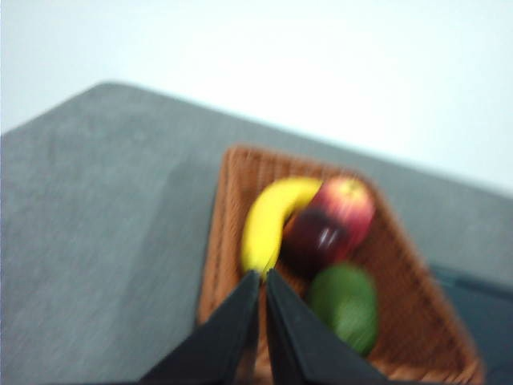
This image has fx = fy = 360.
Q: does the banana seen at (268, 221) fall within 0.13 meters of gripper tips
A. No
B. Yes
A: A
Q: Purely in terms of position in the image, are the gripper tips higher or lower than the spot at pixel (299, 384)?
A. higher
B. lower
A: A
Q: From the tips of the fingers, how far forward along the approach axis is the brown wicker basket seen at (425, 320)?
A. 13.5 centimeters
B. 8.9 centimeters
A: A
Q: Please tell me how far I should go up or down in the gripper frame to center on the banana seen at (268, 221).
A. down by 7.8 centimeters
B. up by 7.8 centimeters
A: A
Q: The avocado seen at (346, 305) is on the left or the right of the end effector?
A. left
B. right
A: B
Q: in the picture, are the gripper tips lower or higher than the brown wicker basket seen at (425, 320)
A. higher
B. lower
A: A
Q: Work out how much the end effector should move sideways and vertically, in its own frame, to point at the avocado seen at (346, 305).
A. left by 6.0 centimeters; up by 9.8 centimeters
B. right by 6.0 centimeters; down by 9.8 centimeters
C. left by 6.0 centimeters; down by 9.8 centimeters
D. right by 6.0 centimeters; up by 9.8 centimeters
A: B
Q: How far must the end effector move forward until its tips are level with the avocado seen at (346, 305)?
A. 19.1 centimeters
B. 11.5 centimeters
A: B
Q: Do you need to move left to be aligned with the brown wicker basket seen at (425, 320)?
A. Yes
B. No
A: B
